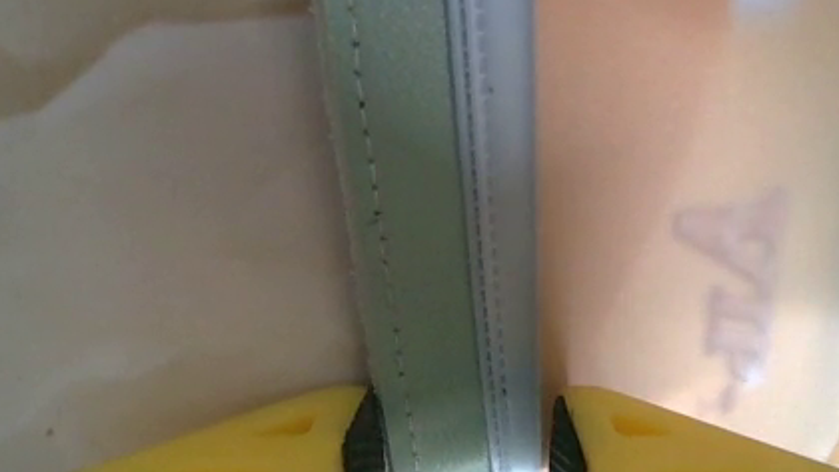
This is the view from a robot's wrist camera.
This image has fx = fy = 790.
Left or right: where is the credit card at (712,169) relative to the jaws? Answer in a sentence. I'm going with right.
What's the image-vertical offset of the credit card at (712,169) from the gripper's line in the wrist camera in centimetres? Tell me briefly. About 2.9cm up.
